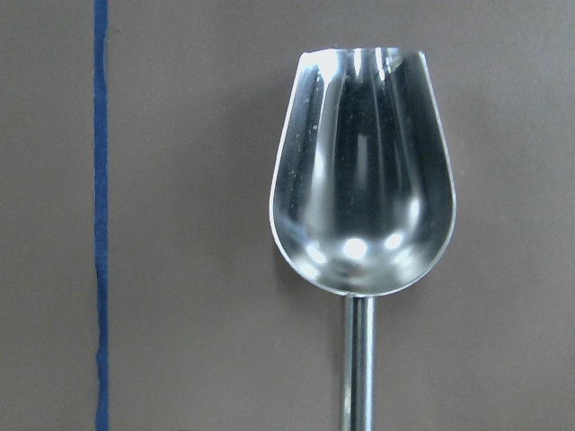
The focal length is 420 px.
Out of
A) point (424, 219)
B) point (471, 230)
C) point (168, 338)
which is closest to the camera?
point (424, 219)

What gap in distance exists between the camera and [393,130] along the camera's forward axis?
0.236 metres

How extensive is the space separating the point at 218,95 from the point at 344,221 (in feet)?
0.387

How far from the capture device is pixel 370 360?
0.870ft

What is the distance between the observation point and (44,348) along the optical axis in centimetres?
29.1

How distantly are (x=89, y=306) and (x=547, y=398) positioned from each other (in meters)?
0.304

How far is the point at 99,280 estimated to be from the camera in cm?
28.5

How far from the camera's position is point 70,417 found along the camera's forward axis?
0.290 m

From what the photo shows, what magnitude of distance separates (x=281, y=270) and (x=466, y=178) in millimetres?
130

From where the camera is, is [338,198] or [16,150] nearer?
[338,198]

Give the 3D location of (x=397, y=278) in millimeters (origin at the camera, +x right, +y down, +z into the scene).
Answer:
(59, 35, 225)

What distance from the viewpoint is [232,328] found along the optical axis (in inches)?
10.86

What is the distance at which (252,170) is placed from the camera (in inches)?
10.66

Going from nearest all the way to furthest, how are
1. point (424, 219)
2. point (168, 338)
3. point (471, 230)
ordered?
point (424, 219), point (471, 230), point (168, 338)

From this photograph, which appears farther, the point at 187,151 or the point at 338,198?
the point at 187,151

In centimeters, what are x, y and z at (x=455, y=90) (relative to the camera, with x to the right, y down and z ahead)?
(10.3, -7.7, 25.6)

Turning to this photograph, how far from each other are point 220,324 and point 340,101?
0.162 meters

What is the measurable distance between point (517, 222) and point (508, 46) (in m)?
0.108

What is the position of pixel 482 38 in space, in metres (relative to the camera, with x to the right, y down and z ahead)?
(0.118, -0.108, 0.253)

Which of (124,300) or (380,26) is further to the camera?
(124,300)

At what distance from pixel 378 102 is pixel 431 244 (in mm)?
85

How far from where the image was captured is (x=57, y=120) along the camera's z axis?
0.284 m

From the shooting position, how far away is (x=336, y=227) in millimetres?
237
